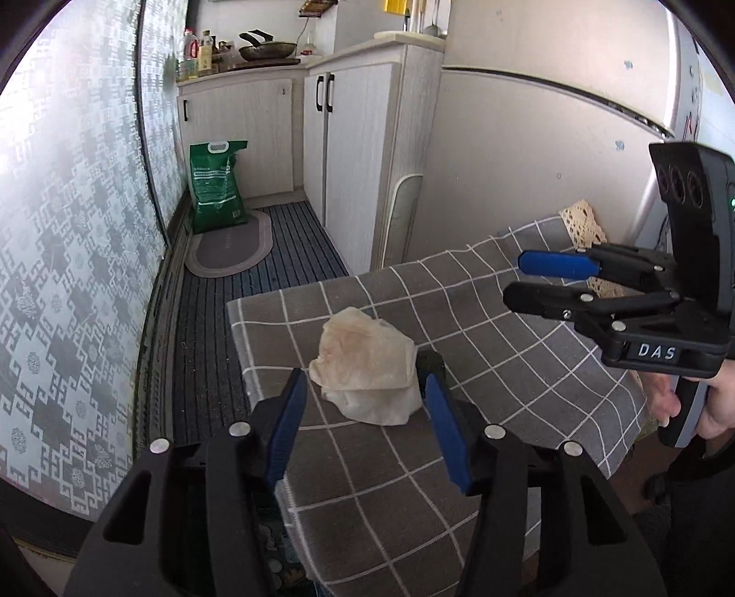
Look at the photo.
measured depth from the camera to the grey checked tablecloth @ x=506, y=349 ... 8.1 inches
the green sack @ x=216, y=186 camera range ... 41.0 inches
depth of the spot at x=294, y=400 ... 3.8 inches
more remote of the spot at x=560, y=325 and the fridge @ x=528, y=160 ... The fridge @ x=528, y=160
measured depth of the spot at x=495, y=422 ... 6.2 inches
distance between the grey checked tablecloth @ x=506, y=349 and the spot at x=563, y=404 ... 2.7 inches
